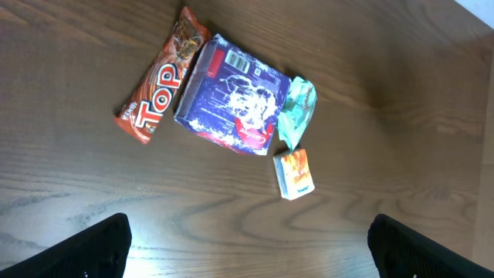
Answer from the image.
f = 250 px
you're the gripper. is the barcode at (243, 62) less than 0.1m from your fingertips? no
